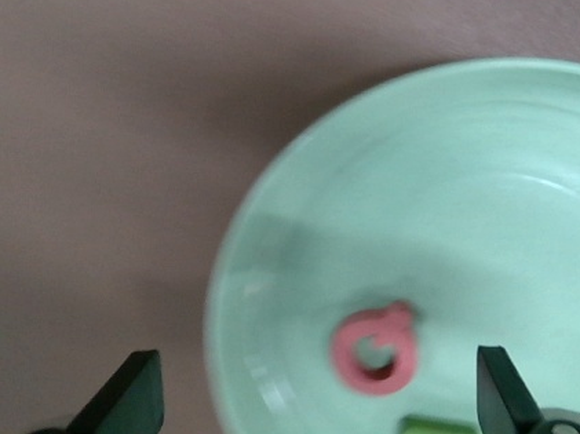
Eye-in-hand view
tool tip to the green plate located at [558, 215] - 3.8 inches
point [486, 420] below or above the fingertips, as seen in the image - below
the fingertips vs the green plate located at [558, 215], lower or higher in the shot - lower
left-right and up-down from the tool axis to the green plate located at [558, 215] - 3.3 inches right, then 1.5 inches up
